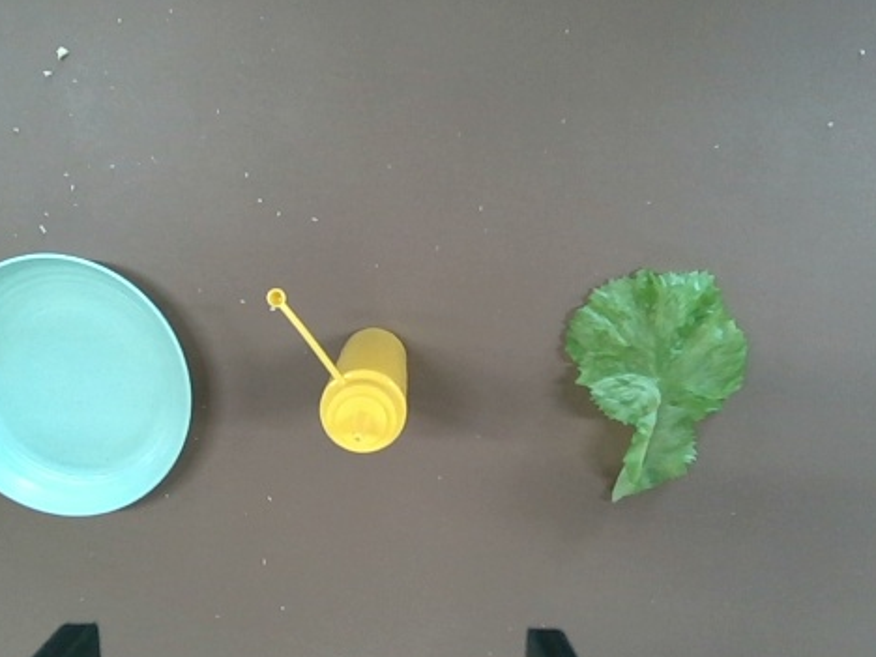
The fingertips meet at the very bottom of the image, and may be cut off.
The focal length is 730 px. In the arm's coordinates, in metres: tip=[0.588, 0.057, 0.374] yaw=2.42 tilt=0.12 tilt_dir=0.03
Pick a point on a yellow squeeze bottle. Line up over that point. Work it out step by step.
Yellow squeeze bottle: at (365, 410)
Spot straight below the gripper: (380, 408)
Error right in the picture ≈ -0.008 m
Error up in the picture ≈ 0.000 m
Picture right, in the arm's axes = (cos(yaw), sin(yaw)) = (cos(2.42), sin(2.42)) = (-0.751, 0.661)
Picture up, in the arm's axes = (-sin(yaw), cos(yaw)) = (-0.661, -0.751)
Move = error right × picture right + error up × picture up = -0.008 × (-0.751, 0.661) + 0.000 × (-0.661, -0.751) = (0.006, -0.005) m
Target = tip + move = (0.588, 0.057) + (0.006, -0.005) = (0.594, 0.052) m
Length of the move = √(0.006² + (-0.005)²) = 0.008 m
Lined up before moving (within 0.02 m)? 0.008 < 0.02, so yes
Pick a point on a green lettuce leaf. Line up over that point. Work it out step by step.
Green lettuce leaf: at (656, 345)
Spot straight below the gripper: (380, 408)
Error right in the picture ≈ 0.185 m
Error up in the picture ≈ 0.014 m
Picture right, in the arm's axes = (cos(yaw), sin(yaw)) = (cos(2.42), sin(2.42)) = (-0.751, 0.661)
Picture up, in the arm's axes = (-sin(yaw), cos(yaw)) = (-0.661, -0.751)
Move = error right × picture right + error up × picture up = 0.185 × (-0.751, 0.661) + 0.014 × (-0.661, -0.751) = (-0.148, 0.112) m
Target = tip + move = (0.588, 0.057) + (-0.148, 0.112) = (0.440, 0.169) m
Length of the move = √((-0.148)² + 0.112²) = 0.186 m
Lined up before moving (within 0.02 m)? 0.186 ≥ 0.02, so no
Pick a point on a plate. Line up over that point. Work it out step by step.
Plate: at (60, 386)
Spot straight below the gripper: (380, 408)
Error right in the picture ≈ -0.253 m
Error up in the picture ≈ -0.020 m (as if seen from straight overhead; perspective puts the point's pixel above the landing spot)
Picture right, in the arm's axes = (cos(yaw), sin(yaw)) = (cos(2.42), sin(2.42)) = (-0.751, 0.661)
Picture up, in the arm's axes = (-sin(yaw), cos(yaw)) = (-0.661, -0.751)
Move = error right × picture right + error up × picture up = -0.253 × (-0.751, 0.661) + (-0.020) × (-0.661, -0.751) = (0.203, -0.152) m
Target = tip + move = (0.588, 0.057) + (0.203, -0.152) = (0.791, -0.095) m
Length of the move = √(0.203² + (-0.152)²) = 0.254 m
Lined up before moving (within 0.02 m)? 0.254 ≥ 0.02, so no
